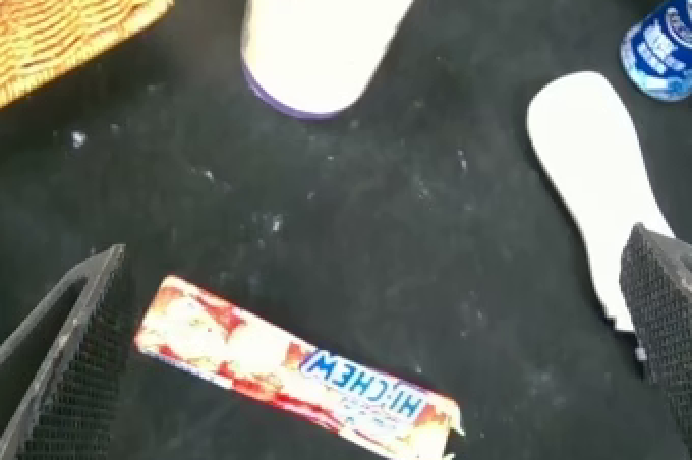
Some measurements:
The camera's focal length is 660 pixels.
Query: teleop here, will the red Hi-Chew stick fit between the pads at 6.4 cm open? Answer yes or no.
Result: Yes
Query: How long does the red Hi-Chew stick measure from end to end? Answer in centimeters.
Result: 12.5
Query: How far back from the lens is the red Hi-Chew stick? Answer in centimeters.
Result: 24.8
